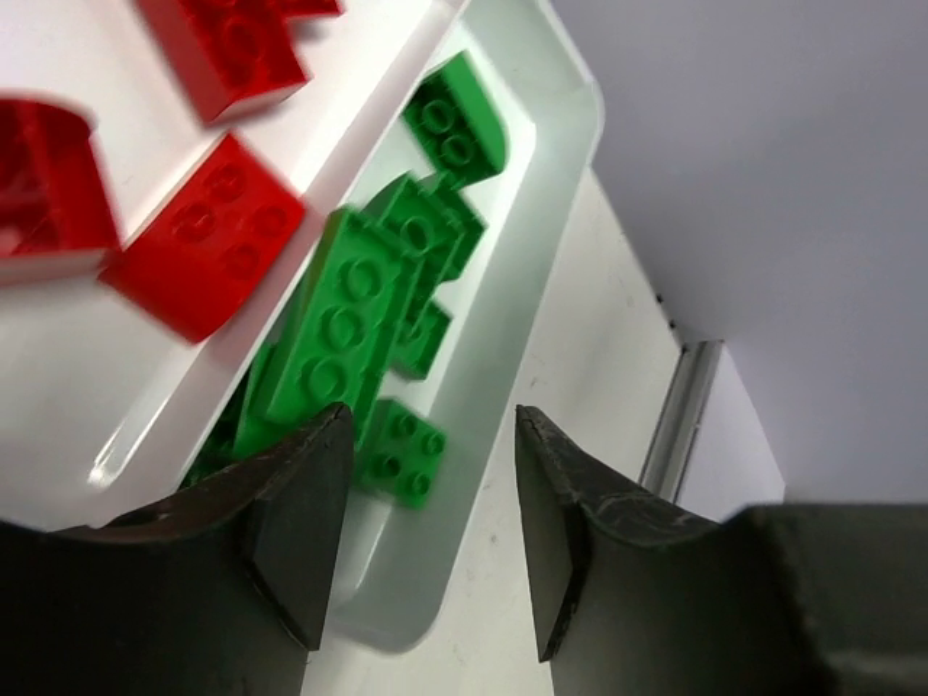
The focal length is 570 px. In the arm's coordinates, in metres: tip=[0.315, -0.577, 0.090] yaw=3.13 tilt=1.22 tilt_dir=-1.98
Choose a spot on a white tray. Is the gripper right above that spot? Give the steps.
White tray: pixel (110, 402)
Going straight down, the gripper lands at: (291, 423)
Gap right in the image ≈ -0.057 m
Gap up in the image ≈ 0.003 m
Image right, in the arm's axes = (cos(yaw), sin(yaw)) = (cos(3.13), sin(3.13)) = (-1.000, 0.012)
Image up, in the arm's axes = (-sin(yaw), cos(yaw)) = (-0.012, -1.000)
Move = gap right · image right + gap up · image up = -0.057 · (-1.000, 0.012) + 0.003 · (-0.012, -1.000) = (0.057, -0.004) m
Goal = tip + move = (0.315, -0.577) + (0.057, -0.004) = (0.372, -0.581) m
Distance to move = √(0.057² + (-0.004)²) = 0.057 m
Lined up (within 0.02 m)? 0.057 ≥ 0.02, so no
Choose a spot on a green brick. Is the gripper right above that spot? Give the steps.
Green brick: pixel (334, 354)
Going straight down, the gripper lands at: (291, 423)
Gap right in the image ≈ -0.010 m, after correcting for the viewing angle (in raw pixels, the point is right of the landing spot)
Gap up in the image ≈ 0.019 m
Image right, in the arm's axes = (cos(yaw), sin(yaw)) = (cos(3.13), sin(3.13)) = (-1.000, 0.012)
Image up, in the arm's axes = (-sin(yaw), cos(yaw)) = (-0.012, -1.000)
Move = gap right · image right + gap up · image up = -0.010 · (-1.000, 0.012) + 0.019 · (-0.012, -1.000) = (0.010, -0.019) m
Goal = tip + move = (0.315, -0.577) + (0.010, -0.019) = (0.325, -0.596) m
Distance to move = √(0.010² + (-0.019)²) = 0.021 m
Lined up (within 0.02 m)? 0.021 ≥ 0.02, so no
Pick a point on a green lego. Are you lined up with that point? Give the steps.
Green lego: pixel (456, 123)
Going straight down, the gripper lands at: (291, 423)
Gap right in the image ≈ 0.055 m
Gap up in the image ≈ 0.126 m
Image right, in the arm's axes = (cos(yaw), sin(yaw)) = (cos(3.13), sin(3.13)) = (-1.000, 0.012)
Image up, in the arm's axes = (-sin(yaw), cos(yaw)) = (-0.012, -1.000)
Move = gap right · image right + gap up · image up = 0.055 · (-1.000, 0.012) + 0.126 · (-0.012, -1.000) = (-0.057, -0.125) m
Goal = tip + move = (0.315, -0.577) + (-0.057, -0.125) = (0.258, -0.702) m
Distance to move = √((-0.057)² + (-0.125)²) = 0.137 m
Lined up (within 0.02 m)? 0.137 ≥ 0.02, so no
